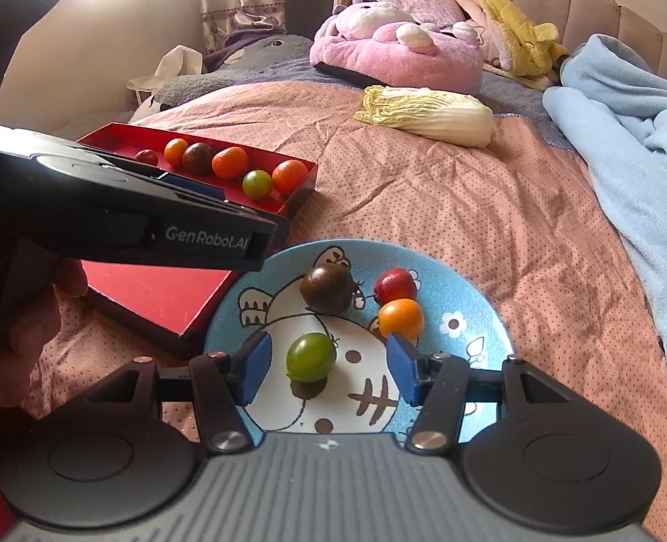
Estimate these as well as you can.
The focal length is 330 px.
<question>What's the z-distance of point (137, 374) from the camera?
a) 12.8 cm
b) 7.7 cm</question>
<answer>b</answer>
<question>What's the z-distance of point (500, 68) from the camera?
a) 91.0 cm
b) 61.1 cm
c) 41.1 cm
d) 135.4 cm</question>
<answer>a</answer>
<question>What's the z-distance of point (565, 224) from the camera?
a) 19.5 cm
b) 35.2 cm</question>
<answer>b</answer>
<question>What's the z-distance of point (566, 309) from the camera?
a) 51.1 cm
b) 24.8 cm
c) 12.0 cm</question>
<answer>b</answer>
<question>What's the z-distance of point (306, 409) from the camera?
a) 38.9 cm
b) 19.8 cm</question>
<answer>b</answer>
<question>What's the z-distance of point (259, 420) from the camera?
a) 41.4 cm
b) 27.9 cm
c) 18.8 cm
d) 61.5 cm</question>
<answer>c</answer>
